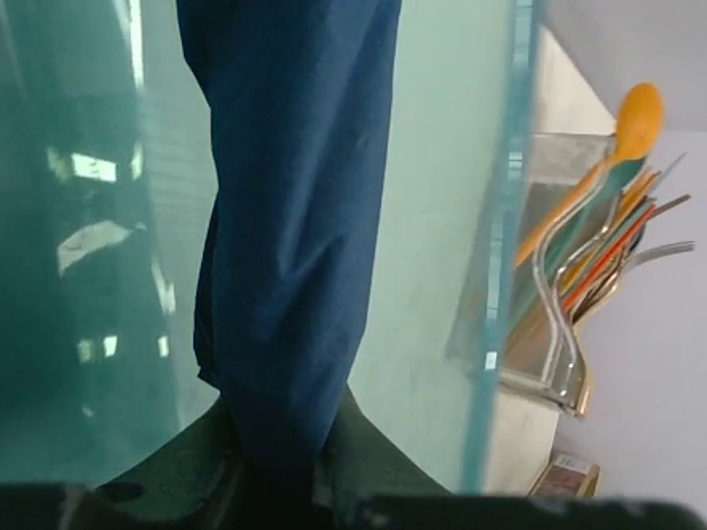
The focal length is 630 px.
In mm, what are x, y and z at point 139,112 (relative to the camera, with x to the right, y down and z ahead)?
(-52, -37, 151)

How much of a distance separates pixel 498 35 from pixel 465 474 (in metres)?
0.33

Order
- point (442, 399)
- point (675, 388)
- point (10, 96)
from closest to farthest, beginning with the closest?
point (10, 96)
point (442, 399)
point (675, 388)

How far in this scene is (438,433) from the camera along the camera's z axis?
1.368 ft

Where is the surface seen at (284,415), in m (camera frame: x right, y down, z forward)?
(-0.009, 0.020, 0.082)

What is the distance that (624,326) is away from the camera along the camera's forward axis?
0.90m

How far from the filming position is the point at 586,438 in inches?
36.55

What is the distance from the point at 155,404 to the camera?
175mm

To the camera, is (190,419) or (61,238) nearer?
(61,238)

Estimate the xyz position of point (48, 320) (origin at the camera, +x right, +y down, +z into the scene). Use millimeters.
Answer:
(-70, 13, 140)

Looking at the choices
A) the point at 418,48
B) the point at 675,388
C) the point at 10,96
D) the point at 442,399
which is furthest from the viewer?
the point at 675,388

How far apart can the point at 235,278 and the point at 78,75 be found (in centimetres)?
8.5

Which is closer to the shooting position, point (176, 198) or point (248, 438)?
point (248, 438)

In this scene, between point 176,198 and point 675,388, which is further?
point 675,388

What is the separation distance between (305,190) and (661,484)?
971mm

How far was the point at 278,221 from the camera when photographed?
0.237ft

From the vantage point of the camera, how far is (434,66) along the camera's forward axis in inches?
11.67

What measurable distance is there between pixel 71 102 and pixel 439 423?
337 mm

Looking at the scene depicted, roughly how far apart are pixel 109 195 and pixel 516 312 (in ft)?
1.10

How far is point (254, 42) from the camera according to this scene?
0.225ft

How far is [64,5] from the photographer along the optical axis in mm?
128

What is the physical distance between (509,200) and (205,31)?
1.291ft

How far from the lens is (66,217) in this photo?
13.9 cm
